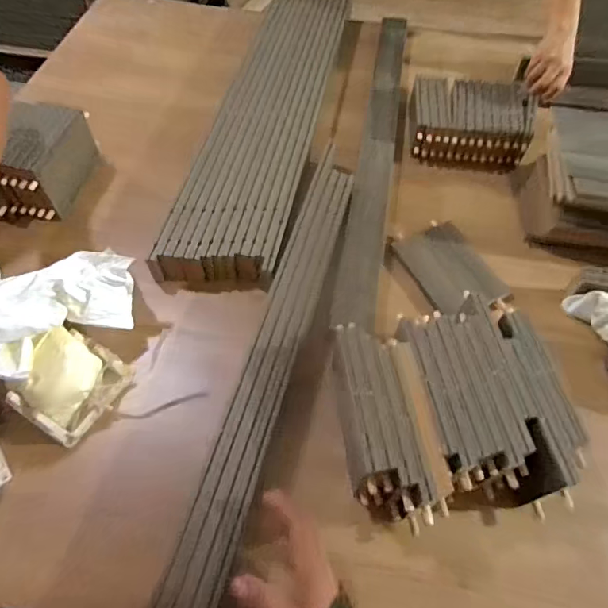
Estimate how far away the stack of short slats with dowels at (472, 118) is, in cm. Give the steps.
Endpoints: (408, 124), (534, 124)
True size ≈ 23.8 cm
Apparent size = 534 - 408 = 126 px
Focal length ≈ 460 px
Distance from the camera = focal length * true size / apparent size = 460 * 23.8 / 126 = 86.9 cm
